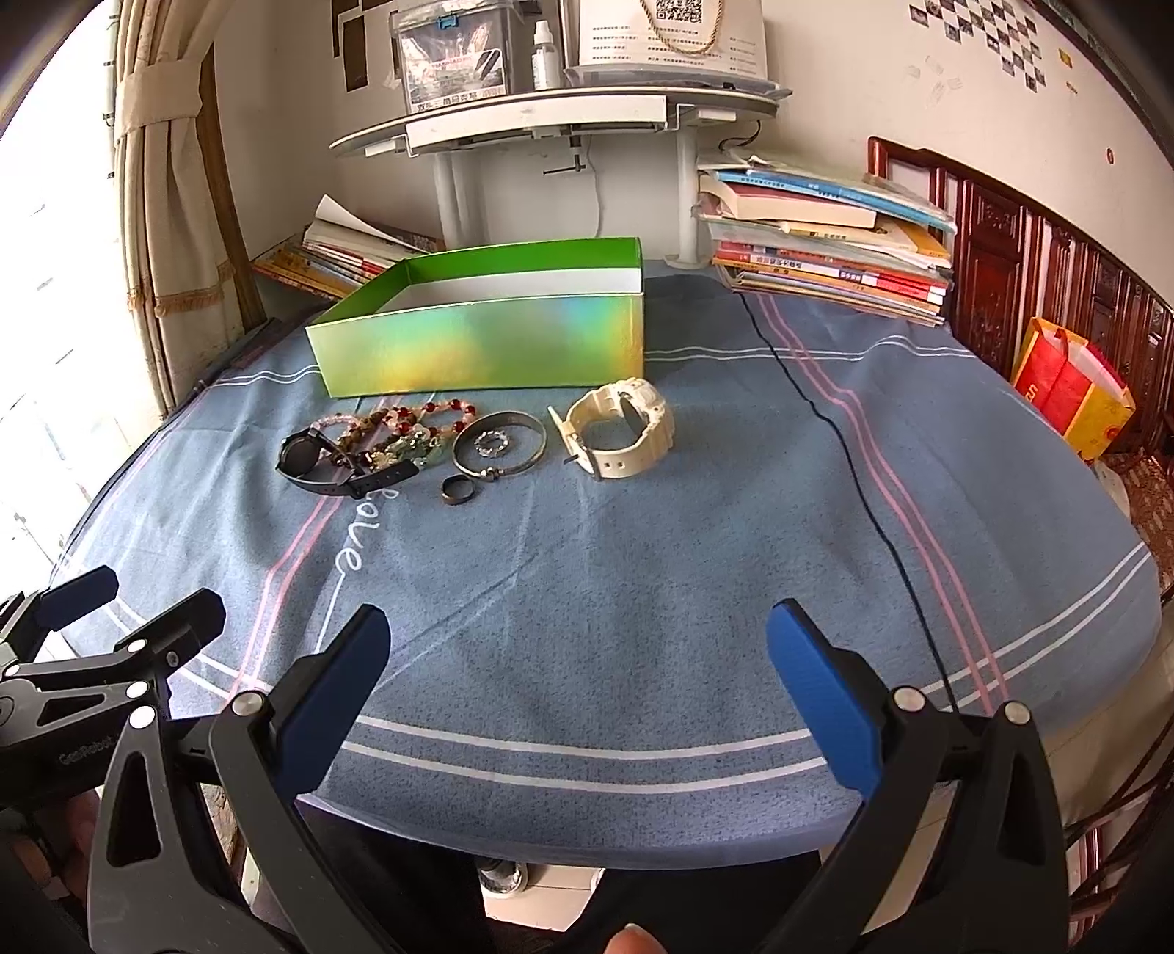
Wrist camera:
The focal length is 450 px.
Q1. With fingers that open to 9.9 centimeters, is the white watch at <605, 402> too wide for the gripper to close around it?
A: Yes B: No
A1. B

Q2. Compared to the shiny green box at <532, 312>, which way vertically is the cloth at <580, 697> in the image, down or up?
A: up B: down
A2. B

Q3. Tell me whether the white watch at <605, 402> has to head closer to the camera or farther from the camera to reach the cloth at <580, 697>.
A: closer B: farther
A3. A

Q4. If the gripper picked up the shiny green box at <532, 312>, would it bring it closer to the camera or farther from the camera to place it at the cloth at <580, 697>?
A: closer B: farther
A4. A

Q5. To get to the white watch at <605, 402>, does the cloth at <580, 697> need to travel up or down in the frame?
A: down B: up
A5. B

